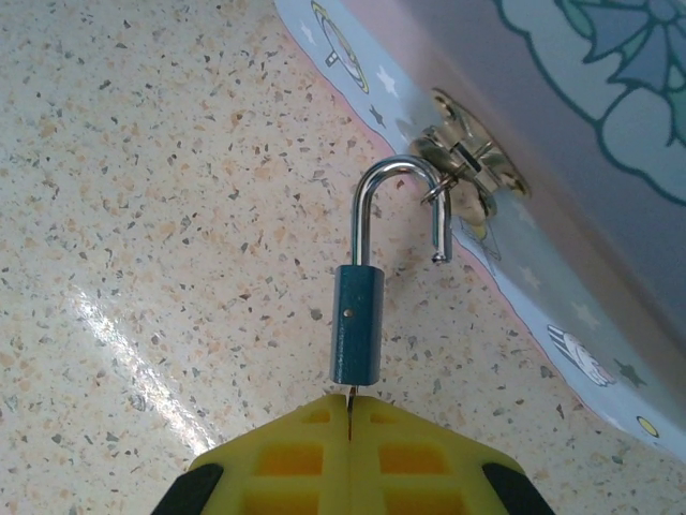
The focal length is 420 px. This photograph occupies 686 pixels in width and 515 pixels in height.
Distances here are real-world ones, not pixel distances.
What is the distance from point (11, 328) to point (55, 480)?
50 mm

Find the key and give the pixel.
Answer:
(349,398)

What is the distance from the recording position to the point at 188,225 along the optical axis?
13.4 centimetres

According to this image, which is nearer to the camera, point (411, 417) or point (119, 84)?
point (411, 417)

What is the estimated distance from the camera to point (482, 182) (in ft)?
0.245

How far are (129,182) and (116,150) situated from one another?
1.2 cm

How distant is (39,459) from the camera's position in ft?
0.430

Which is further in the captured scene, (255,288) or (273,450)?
(255,288)

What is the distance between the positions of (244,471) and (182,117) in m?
0.115

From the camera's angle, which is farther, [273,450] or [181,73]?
[181,73]

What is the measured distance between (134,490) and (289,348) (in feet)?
0.215

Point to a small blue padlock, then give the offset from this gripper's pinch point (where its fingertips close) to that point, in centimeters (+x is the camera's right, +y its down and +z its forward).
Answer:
(357, 325), offset (0.1, -2.2, -0.7)

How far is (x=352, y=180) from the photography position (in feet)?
0.433

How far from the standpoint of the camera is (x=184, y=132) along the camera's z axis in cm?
13.6

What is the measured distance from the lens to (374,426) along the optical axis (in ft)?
0.249

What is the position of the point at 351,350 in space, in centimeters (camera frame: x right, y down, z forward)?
(0.1, 1.8, 8.6)

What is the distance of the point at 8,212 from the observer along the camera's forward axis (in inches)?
5.42

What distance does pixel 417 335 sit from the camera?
5.02 inches

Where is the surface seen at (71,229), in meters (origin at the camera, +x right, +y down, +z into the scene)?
(-0.089, -0.011, 0.136)
